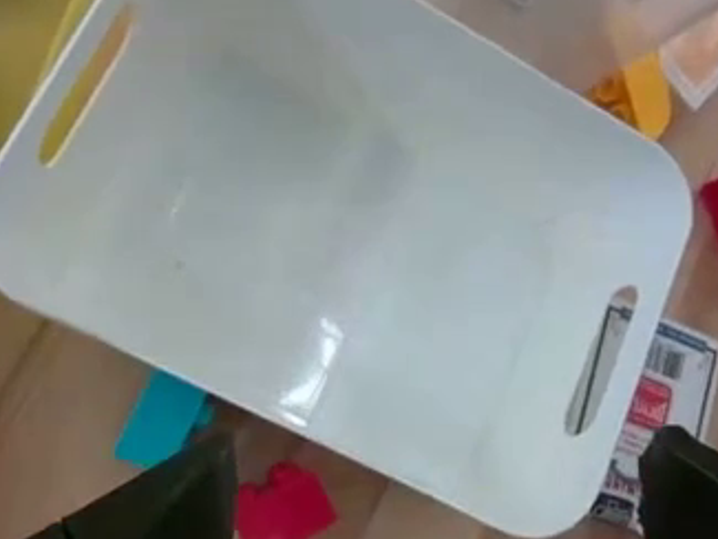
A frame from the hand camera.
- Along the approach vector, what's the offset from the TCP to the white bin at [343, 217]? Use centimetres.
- Around 19.4cm.
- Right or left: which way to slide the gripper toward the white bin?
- Left.
